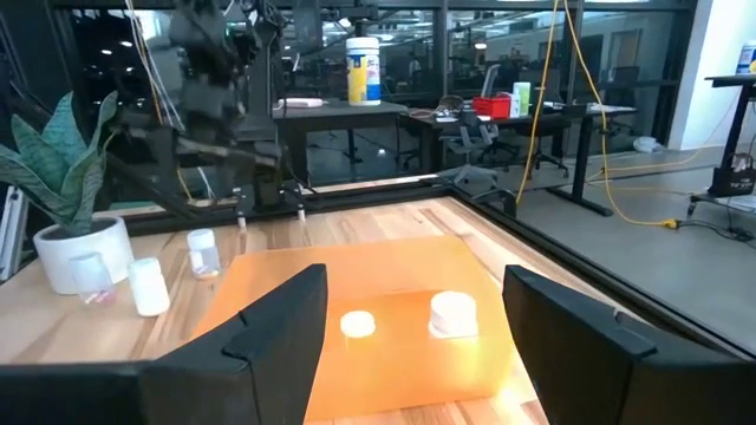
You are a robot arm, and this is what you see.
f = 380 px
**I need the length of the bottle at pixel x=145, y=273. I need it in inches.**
The object referred to as the bottle at pixel x=145, y=273 is roughly 2.6 inches long.

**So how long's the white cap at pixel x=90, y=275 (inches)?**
The object referred to as the white cap at pixel x=90, y=275 is roughly 1.8 inches long.

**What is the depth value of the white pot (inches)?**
The white pot sits 19.2 inches from the camera.

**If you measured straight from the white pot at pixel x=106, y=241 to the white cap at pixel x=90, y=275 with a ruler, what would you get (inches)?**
The real-world distance between the white pot at pixel x=106, y=241 and the white cap at pixel x=90, y=275 is approximately 1.8 inches.

